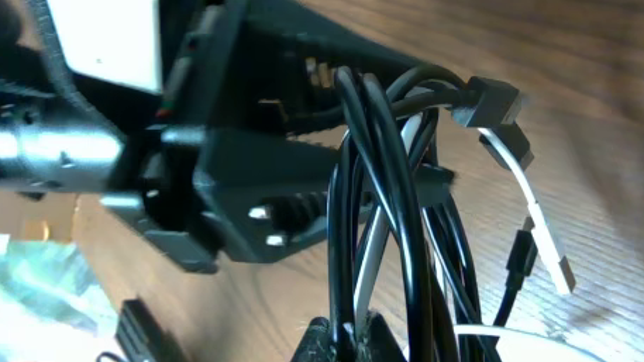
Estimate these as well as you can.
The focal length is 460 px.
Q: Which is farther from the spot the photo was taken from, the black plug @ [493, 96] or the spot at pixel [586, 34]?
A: the spot at pixel [586, 34]
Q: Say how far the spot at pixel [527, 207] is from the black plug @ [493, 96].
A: 12.9 cm
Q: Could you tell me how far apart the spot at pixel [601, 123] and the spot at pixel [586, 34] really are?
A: 5.1 cm
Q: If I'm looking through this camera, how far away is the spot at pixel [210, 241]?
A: 15.5 cm
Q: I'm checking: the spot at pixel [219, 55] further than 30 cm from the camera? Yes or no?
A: no
